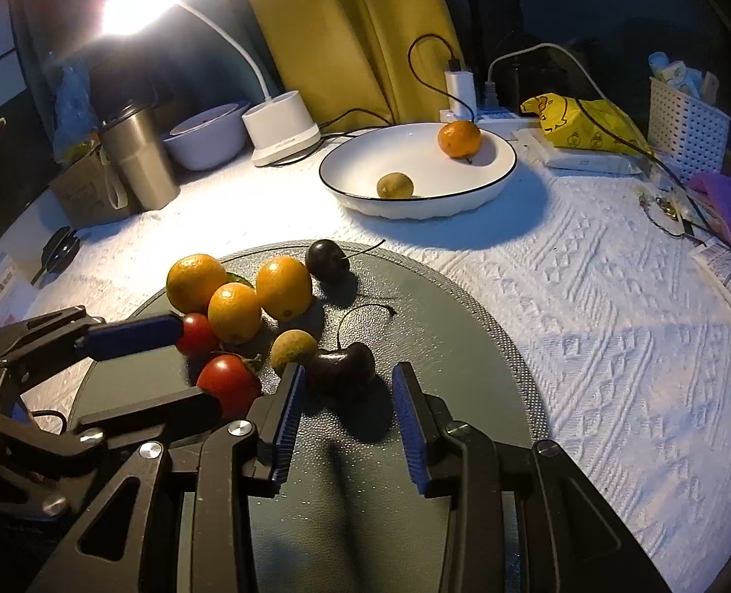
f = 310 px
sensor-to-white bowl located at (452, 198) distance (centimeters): 18.9
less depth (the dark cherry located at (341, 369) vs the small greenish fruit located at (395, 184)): dark cherry
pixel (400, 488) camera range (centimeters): 10.6
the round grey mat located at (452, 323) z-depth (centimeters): 15.6
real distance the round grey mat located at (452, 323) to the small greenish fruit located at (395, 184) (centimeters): 11.7
